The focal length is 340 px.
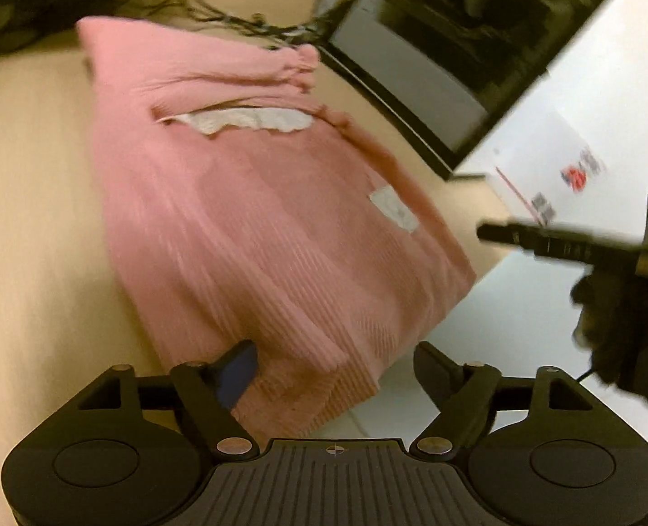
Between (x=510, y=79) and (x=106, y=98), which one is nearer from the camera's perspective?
(x=106, y=98)

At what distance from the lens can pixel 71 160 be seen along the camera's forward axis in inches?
7.41

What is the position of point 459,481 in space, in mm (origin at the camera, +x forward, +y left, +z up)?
(48, -23, -37)

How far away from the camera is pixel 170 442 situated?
0.058 meters

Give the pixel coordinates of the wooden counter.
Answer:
(38,193)

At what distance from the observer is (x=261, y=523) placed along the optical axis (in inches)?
1.58

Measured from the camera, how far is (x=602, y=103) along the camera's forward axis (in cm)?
42.1

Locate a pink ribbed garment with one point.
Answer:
(250, 218)

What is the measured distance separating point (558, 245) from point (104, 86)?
1.099 feet

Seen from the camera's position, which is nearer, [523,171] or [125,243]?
[125,243]

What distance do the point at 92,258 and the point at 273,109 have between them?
0.211 metres

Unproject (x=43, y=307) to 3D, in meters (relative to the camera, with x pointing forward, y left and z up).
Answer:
(0.131, 0.140, -0.021)

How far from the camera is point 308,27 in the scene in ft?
1.808

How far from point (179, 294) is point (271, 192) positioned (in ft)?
0.323

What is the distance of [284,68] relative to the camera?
0.316m

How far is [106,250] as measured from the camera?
0.168 m

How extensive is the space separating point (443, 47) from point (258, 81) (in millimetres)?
292

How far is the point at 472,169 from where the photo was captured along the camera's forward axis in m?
0.487

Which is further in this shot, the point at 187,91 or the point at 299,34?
the point at 299,34
